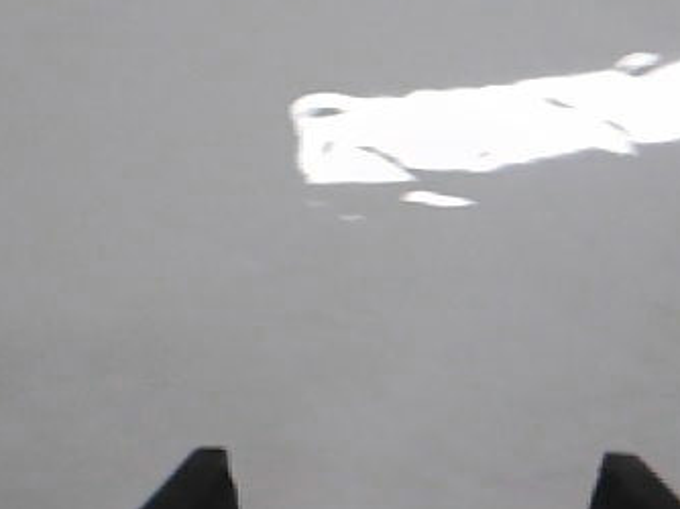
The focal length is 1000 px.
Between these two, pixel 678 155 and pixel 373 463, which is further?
pixel 678 155

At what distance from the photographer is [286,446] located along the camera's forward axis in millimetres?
212

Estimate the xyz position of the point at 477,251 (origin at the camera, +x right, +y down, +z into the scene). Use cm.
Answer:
(3.1, -0.1, 22.6)

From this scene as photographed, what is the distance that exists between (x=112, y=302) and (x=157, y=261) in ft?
0.042

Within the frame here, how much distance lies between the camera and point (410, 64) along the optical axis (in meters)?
0.239

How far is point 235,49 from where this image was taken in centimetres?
23.8

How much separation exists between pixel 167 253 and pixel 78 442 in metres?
0.043

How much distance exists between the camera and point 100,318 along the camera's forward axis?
218 mm

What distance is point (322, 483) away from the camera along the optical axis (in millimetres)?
210

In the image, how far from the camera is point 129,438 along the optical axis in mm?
211

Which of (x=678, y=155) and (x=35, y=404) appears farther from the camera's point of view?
(x=678, y=155)

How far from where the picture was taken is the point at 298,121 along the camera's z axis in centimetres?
23.3

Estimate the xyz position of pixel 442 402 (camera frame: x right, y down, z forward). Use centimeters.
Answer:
(2.2, 3.2, 21.6)

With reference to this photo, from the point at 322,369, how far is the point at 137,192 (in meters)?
0.057

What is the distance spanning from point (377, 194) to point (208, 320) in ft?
0.155

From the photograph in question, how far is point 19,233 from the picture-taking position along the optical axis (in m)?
0.223

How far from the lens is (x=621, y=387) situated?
21.8cm

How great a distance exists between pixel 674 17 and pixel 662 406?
98 mm

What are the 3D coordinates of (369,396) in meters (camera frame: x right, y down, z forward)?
(0.006, 0.030, 0.216)

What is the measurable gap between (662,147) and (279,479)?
0.118 meters
